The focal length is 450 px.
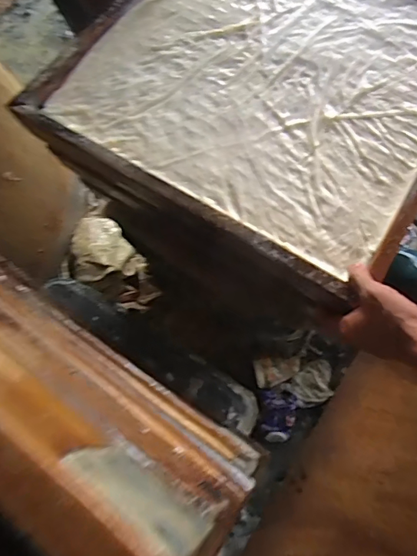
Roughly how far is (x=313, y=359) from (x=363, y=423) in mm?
159

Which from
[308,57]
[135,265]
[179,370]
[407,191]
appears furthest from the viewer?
[135,265]

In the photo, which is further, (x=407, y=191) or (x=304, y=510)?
(x=304, y=510)

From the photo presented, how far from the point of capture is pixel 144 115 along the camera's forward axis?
0.598m

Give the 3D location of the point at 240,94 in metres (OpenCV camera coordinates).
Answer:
(0.042, -0.248, 0.575)

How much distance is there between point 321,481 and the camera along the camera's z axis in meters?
0.958

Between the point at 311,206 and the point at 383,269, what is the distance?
11.5cm

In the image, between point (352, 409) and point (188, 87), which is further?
point (352, 409)

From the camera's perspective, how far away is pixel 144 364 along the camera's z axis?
78.6 centimetres

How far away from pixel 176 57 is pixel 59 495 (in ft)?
1.948

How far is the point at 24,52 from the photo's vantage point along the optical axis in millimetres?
1450

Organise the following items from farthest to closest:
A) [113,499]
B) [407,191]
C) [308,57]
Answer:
[308,57]
[407,191]
[113,499]

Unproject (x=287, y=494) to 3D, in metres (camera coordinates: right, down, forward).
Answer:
(0.166, 0.404, 0.971)

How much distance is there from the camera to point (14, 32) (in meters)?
1.467

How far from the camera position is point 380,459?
933 millimetres

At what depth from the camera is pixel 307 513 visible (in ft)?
3.115

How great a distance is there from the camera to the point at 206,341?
3.305 feet

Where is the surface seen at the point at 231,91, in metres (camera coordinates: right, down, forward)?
(0.031, -0.253, 0.579)

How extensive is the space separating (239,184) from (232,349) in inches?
21.47

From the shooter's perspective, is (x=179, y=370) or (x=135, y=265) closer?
(x=179, y=370)

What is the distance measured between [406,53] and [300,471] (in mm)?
809

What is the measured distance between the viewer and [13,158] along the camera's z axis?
917 millimetres

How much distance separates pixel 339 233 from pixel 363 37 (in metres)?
0.302
